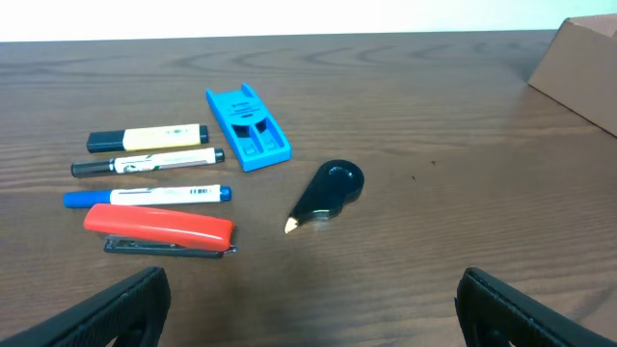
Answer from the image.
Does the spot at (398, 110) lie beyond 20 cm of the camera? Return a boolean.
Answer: true
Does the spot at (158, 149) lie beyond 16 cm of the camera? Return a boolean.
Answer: true
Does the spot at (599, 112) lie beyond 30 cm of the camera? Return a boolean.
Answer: true
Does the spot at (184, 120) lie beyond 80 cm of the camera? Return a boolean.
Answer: false
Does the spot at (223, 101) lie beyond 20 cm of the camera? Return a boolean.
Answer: true
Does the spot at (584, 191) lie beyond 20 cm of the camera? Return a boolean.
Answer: true
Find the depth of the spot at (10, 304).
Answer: 21.3 cm from the camera.
